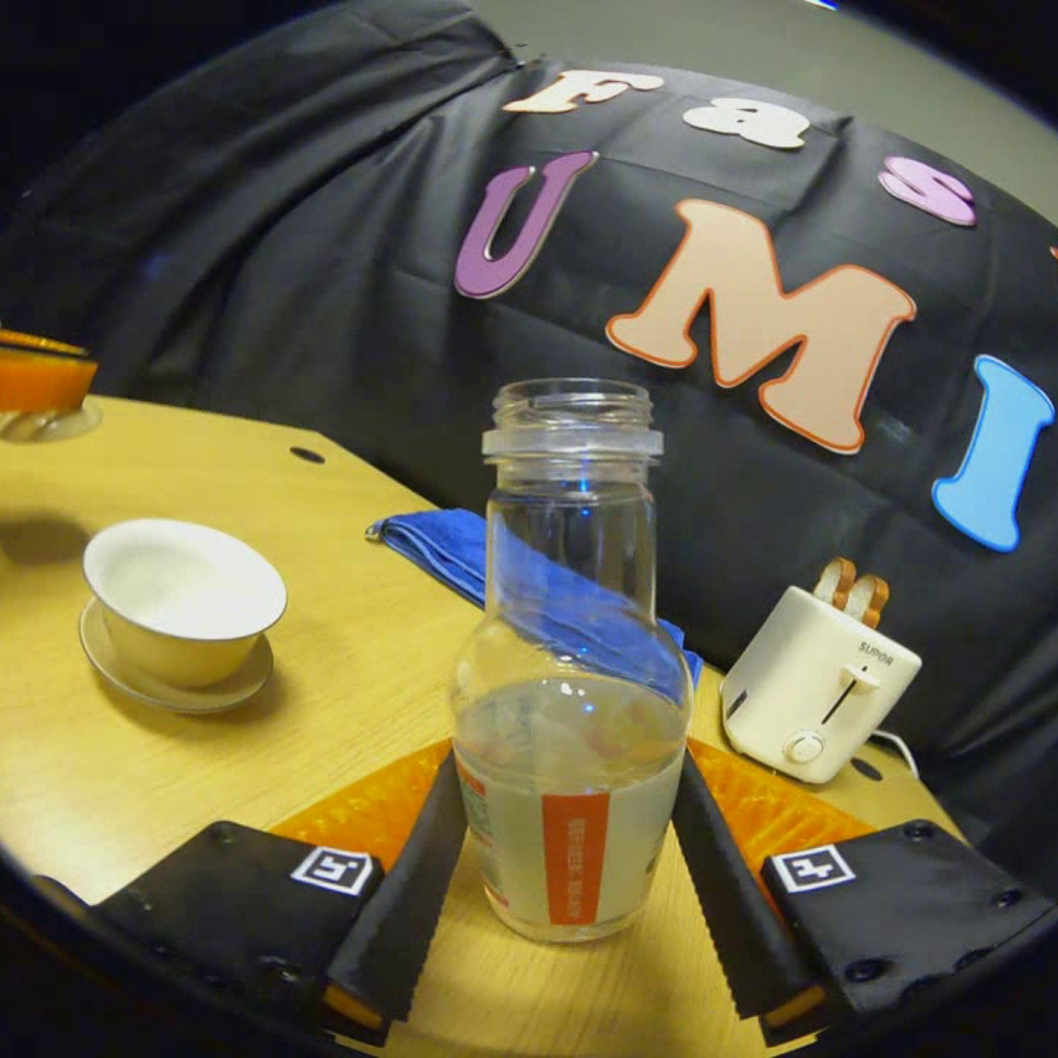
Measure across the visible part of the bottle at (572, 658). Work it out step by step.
True size ~ 5.3 cm
Endpoints: (453, 672), (676, 646)
Apparent size = sqrt((676 - 453)**2 + (672 - 646)**2) = 225 px
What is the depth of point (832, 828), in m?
0.079
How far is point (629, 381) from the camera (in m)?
0.601
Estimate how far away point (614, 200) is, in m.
0.561
